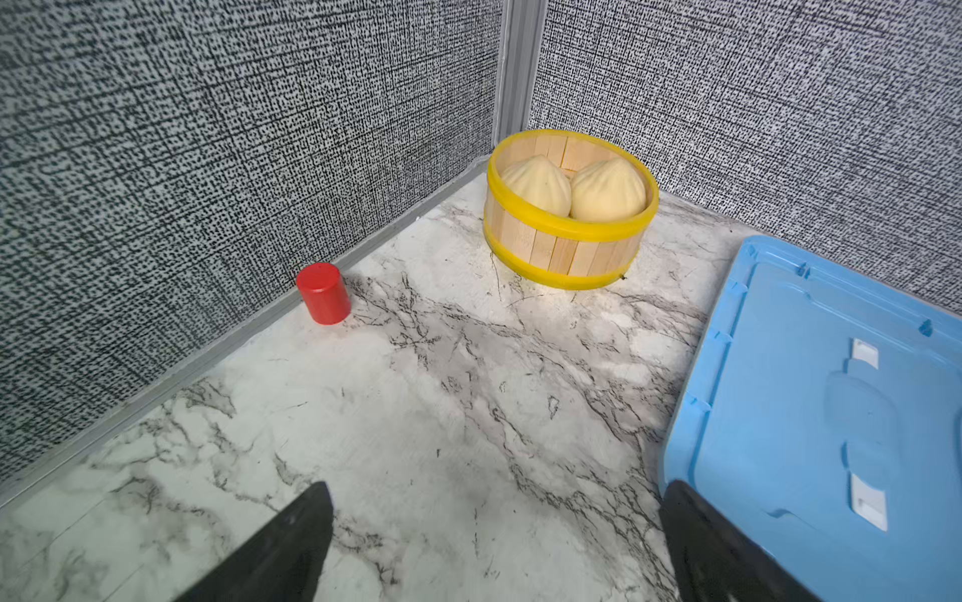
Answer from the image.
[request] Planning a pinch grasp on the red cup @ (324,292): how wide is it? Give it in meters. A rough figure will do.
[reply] 0.03 meters.
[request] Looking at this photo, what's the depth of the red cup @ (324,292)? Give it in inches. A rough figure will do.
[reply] 9 inches.
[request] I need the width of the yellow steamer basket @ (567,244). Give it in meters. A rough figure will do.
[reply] 0.14 meters.
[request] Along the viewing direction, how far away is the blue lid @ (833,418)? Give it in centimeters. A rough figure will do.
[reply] 25 centimeters.
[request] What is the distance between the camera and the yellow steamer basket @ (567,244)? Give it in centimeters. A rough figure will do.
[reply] 28 centimeters.
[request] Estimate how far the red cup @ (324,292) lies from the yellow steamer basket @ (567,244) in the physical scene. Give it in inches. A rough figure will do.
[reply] 8 inches.
